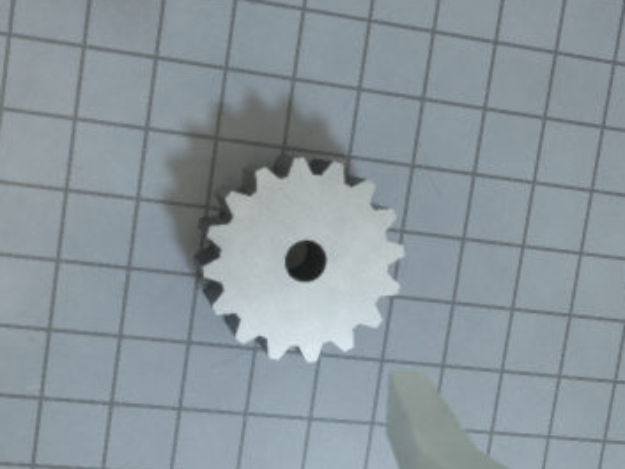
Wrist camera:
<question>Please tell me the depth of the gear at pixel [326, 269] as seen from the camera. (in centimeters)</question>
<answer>20.6 cm.</answer>
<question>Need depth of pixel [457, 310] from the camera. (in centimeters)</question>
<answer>24.0 cm.</answer>
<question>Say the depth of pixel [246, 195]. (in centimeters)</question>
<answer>19.8 cm.</answer>
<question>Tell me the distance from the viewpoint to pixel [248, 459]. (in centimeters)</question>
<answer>22.8 cm.</answer>
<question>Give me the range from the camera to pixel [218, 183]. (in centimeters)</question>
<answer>21.5 cm.</answer>
